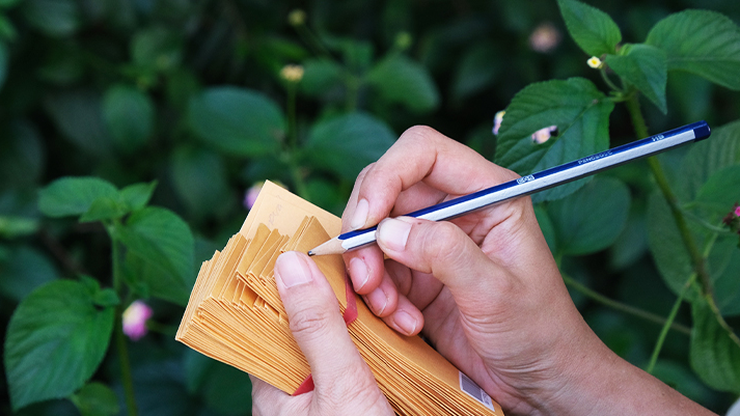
Camera distance of the blue and white pencil at (528, 183) in cm?
Answer:
About 40.0 centimeters
Camera distance of the plant stem at (129, 383) in cm?
Answer:
About 47.3 centimeters
Camera distance of the fanned envelope stack at (278, 361) in cm?
Answer:
About 41.1 centimeters
